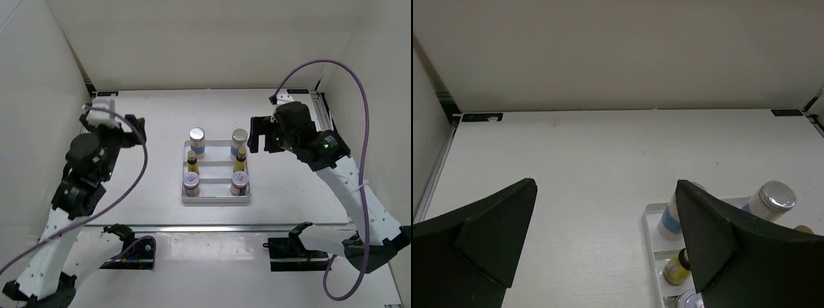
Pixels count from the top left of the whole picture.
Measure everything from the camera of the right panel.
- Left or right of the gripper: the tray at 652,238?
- right
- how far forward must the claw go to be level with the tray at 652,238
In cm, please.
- 12.4 centimeters
